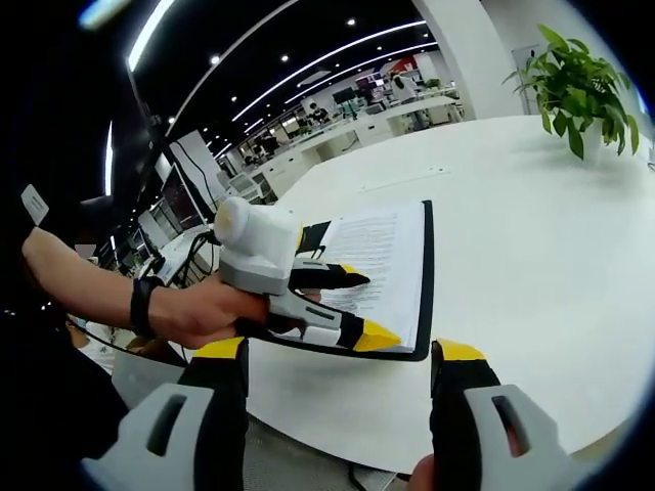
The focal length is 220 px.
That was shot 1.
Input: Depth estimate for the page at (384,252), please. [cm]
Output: Around 34.1 cm.
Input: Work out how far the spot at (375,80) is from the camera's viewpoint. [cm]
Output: Around 377.2 cm.
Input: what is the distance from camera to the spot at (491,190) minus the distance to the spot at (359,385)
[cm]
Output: Around 13.4 cm.
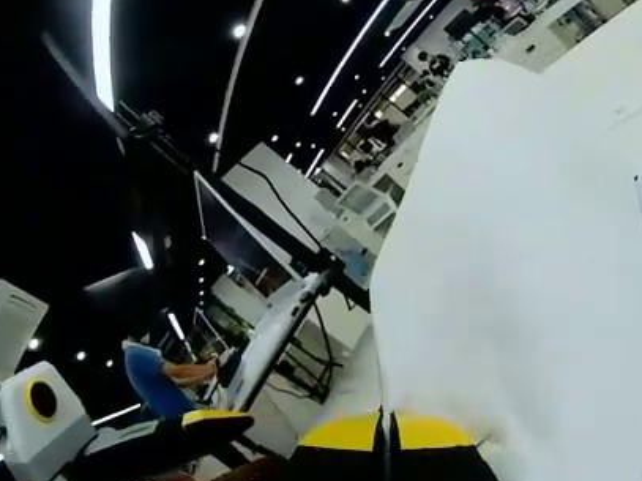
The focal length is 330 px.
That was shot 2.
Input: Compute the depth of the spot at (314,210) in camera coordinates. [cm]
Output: Around 464.3 cm.
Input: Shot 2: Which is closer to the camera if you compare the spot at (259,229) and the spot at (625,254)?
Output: The spot at (625,254).
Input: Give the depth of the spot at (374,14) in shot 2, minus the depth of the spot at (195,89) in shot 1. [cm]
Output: 201.8 cm.
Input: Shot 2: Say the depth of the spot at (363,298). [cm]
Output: Around 67.6 cm.
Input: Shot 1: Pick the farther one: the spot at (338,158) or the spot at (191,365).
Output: The spot at (338,158).
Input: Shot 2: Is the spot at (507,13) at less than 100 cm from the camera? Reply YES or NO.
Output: NO.
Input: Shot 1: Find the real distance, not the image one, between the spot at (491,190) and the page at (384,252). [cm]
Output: Around 26.2 cm.
